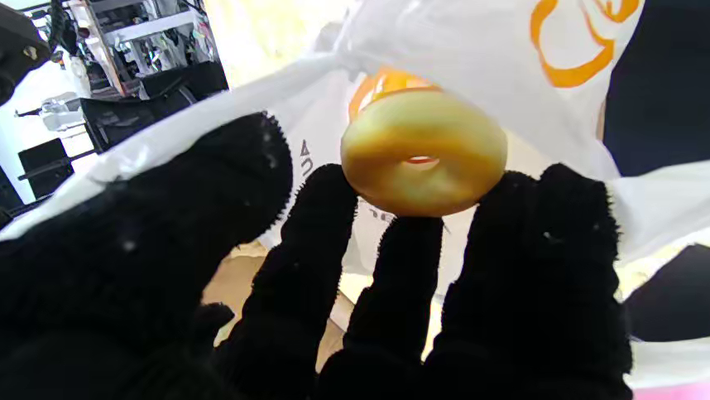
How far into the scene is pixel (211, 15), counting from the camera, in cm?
Looks like 70.6 centimeters.
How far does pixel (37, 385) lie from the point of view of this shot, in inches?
Roughly 2.0 inches from the viewpoint.
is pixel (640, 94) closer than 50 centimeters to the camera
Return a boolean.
True
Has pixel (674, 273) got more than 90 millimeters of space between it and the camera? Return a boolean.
True
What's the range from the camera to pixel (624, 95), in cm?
I'd say 20.5 centimeters.
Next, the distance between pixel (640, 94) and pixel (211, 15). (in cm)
Looks like 66.6 centimeters.
